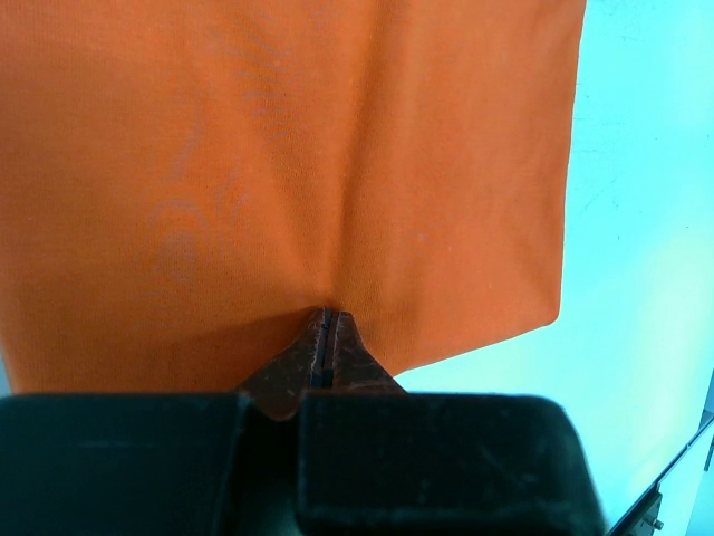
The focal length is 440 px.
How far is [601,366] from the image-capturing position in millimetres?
317

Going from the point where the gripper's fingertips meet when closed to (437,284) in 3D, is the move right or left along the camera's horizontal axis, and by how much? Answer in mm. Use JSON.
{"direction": "right", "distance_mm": 41}

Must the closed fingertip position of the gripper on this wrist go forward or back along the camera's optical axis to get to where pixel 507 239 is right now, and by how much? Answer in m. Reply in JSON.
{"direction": "forward", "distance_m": 0.047}

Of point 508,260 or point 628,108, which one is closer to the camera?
point 508,260

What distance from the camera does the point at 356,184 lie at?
14.1cm

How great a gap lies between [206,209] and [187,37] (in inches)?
1.60

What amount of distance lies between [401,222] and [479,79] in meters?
0.065

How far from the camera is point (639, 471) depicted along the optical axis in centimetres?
43.5

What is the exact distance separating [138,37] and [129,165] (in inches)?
1.11

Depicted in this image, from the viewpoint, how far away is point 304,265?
13.6 centimetres

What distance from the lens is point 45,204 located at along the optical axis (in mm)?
93

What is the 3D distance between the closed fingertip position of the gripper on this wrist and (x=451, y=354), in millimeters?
68

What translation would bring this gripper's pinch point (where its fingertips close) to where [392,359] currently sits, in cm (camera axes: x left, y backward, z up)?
(-2.2, -1.8, -1.6)

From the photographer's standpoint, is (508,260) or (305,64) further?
(508,260)

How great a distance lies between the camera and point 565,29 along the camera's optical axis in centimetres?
19.1

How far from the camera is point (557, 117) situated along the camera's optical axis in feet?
0.661

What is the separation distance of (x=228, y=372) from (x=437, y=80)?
0.120 meters

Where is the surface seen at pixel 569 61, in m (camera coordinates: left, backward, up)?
(-0.101, -0.198, 0.096)

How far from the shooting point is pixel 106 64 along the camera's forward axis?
94mm

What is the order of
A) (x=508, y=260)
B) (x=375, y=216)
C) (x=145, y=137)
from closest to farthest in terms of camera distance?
(x=145, y=137) → (x=375, y=216) → (x=508, y=260)

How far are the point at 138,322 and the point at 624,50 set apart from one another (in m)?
0.272

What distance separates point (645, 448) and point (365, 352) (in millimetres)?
463

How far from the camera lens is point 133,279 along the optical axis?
0.107 metres

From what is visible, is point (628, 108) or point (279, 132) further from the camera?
point (628, 108)

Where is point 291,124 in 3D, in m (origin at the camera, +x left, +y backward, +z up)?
(0.016, -0.123, 0.042)

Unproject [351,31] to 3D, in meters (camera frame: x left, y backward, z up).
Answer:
(-0.001, -0.129, 0.071)

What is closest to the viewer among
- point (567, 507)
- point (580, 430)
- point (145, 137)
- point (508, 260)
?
point (567, 507)
